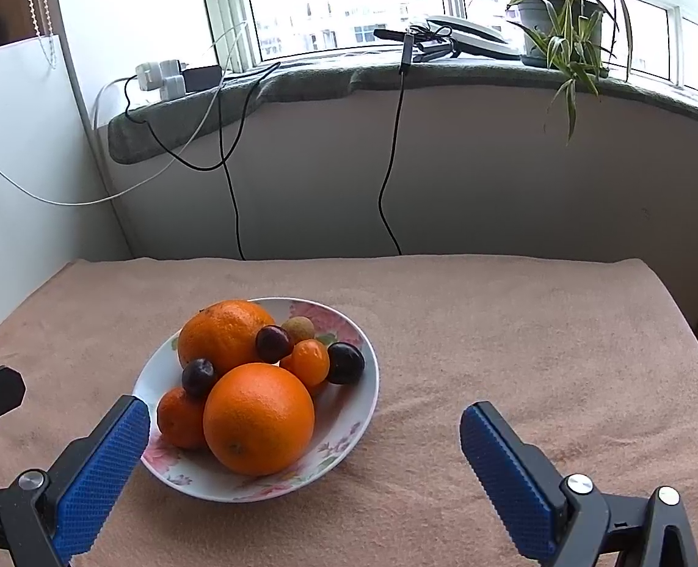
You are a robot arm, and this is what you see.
Which one is farther, camera-wise: the small brownish fruit seen at (302, 327) or the spot at pixel (110, 439)? Answer in a sentence.
Answer: Ranking the small brownish fruit seen at (302, 327) and the spot at pixel (110, 439) by depth, the farther comes out as the small brownish fruit seen at (302, 327).
Range to the floral white bowl seen at (355, 428) (millimetres)? Answer in a sentence.
Answer: The floral white bowl seen at (355, 428) appears at a camera distance of 210 mm.
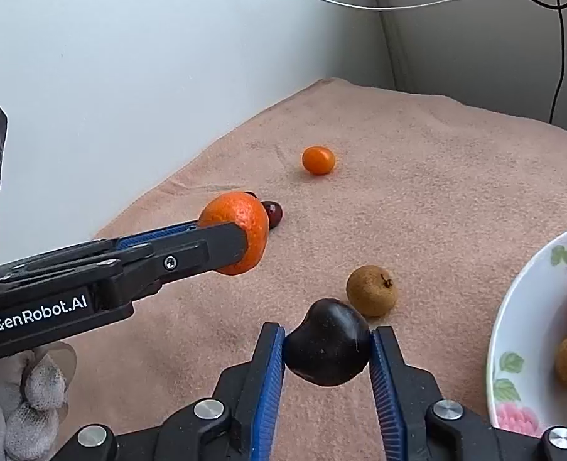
Which one is farther, camera-wise: the spot at pixel (201, 451) or the spot at pixel (159, 92)? Answer in a sentence.
Answer: Ranking the spot at pixel (201, 451) and the spot at pixel (159, 92) by depth, the farther comes out as the spot at pixel (159, 92).
Range to the spot at pixel (311, 135) (millimetres)? Answer in a sentence.
Answer: The spot at pixel (311, 135) appears at a camera distance of 381 mm.
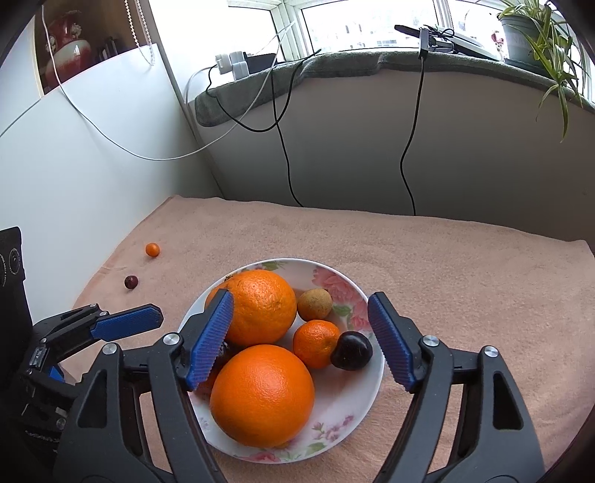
Which one is farther, camera-wise: the spot at pixel (398, 267) or the brownish-green fruit seen at (314, 305)? Answer in a sentence.
Answer: Ranking the spot at pixel (398, 267) and the brownish-green fruit seen at (314, 305) by depth, the farther comes out as the spot at pixel (398, 267).
Range to the plate seen at (378, 375) (millimetres)? Answer in a sentence.
Answer: The plate seen at (378, 375) appears at a camera distance of 120 mm.
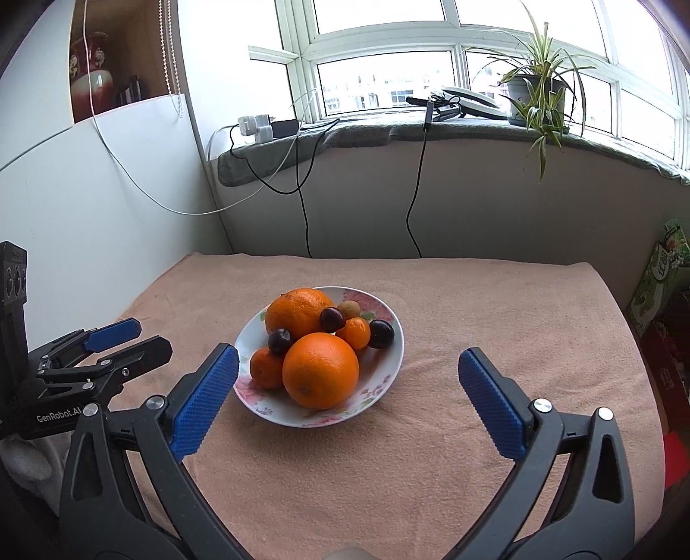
Which one is farther, camera-wise: the heaped plate seen at (388, 366) or the spot at pixel (308, 246)? Answer in a sentence.
Answer: Ranking the heaped plate seen at (388, 366) and the spot at pixel (308, 246) by depth, the farther comes out as the spot at pixel (308, 246).
Range to the spot at pixel (446, 438) (millimetres)? Answer in a sentence.
Answer: The spot at pixel (446, 438) appears at a camera distance of 177 mm.
